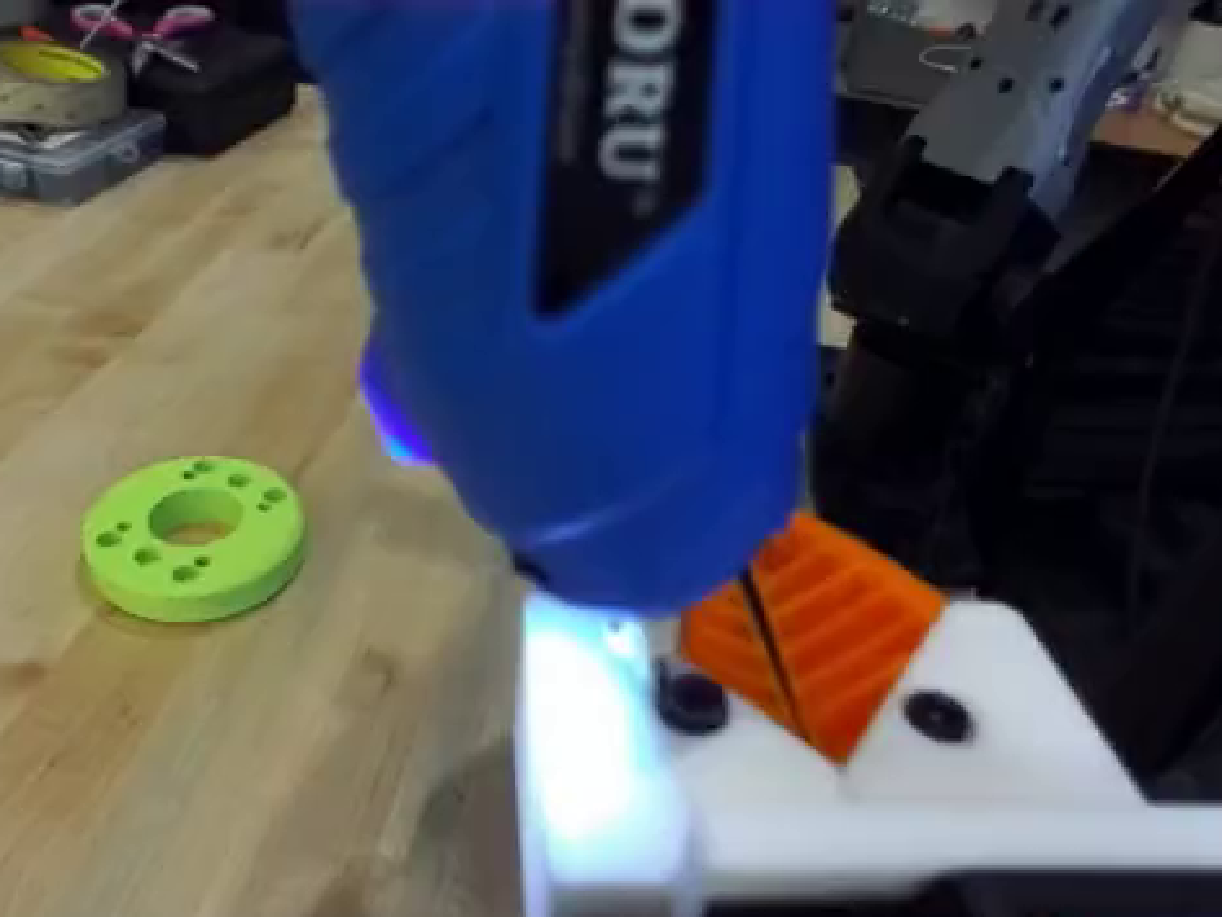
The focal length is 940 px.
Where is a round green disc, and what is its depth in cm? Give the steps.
Position in the image: (192, 534)
Endpoints: (84, 538), (304, 538)
Size in pixels = 304 - 84 = 220 px
True size ≈ 8.6 cm
Depth = focal length · true size / size in pixels = 940 · 8.6 / 220 = 36.7 cm
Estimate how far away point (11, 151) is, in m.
0.652
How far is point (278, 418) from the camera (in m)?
0.484
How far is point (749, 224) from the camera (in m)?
0.077
